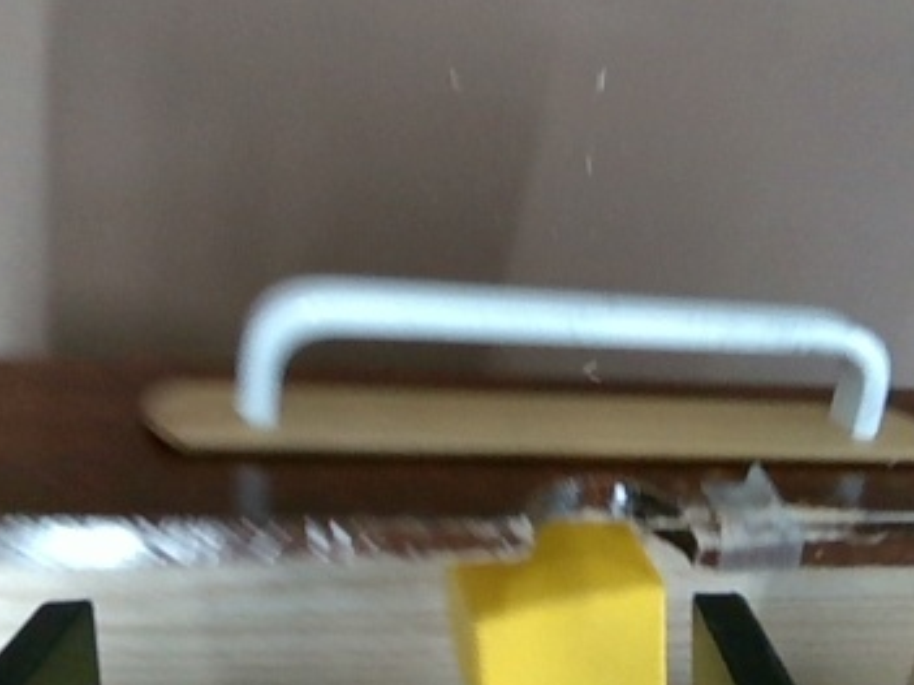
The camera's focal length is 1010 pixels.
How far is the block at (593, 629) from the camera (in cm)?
24.3
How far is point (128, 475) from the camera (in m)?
0.210
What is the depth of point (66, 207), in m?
0.344
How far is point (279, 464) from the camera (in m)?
0.221
